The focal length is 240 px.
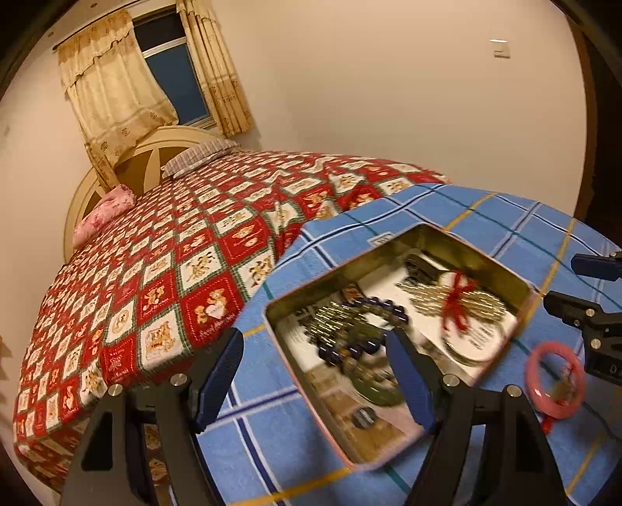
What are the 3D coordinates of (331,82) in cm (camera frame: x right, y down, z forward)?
(13.8, -141.3, 141.5)

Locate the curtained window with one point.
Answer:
(175, 69)

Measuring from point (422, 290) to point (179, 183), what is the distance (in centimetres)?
160.8

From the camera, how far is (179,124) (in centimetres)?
159.6

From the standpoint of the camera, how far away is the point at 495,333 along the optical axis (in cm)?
16.7

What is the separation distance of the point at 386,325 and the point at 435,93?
4.497 ft

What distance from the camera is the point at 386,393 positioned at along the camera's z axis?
148 millimetres

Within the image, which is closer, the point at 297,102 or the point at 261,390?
the point at 261,390

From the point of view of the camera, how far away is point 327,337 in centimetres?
18.2

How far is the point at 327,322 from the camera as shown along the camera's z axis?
18.9cm

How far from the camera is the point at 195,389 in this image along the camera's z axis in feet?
0.216

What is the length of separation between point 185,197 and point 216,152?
0.901m

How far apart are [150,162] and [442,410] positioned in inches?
87.97

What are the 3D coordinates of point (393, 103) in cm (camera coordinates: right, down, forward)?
(50.2, -102.9, 117.4)

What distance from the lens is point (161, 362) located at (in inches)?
10.31

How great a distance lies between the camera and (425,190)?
0.359m

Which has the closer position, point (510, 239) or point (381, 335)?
point (381, 335)

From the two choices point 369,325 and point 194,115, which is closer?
point 369,325
